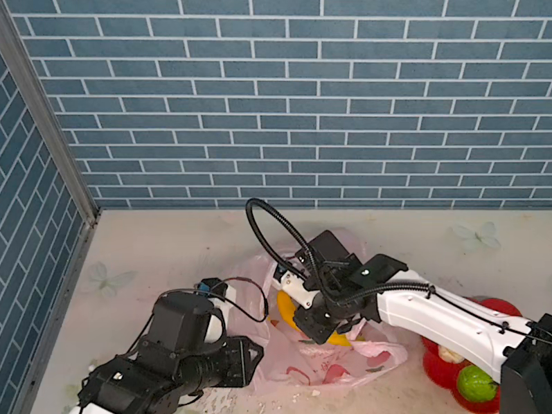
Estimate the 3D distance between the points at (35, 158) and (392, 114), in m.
0.74
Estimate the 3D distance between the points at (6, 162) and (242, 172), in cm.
47.1
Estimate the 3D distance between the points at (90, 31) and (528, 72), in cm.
83.0
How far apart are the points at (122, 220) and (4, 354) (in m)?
0.41
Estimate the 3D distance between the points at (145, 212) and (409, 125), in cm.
67.4
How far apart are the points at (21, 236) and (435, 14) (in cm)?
87.6
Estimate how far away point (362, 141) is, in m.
1.11
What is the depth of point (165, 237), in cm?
120.2
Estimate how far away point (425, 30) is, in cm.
92.9
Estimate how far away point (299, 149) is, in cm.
113.6
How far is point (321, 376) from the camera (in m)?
0.95
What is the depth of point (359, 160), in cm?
115.7
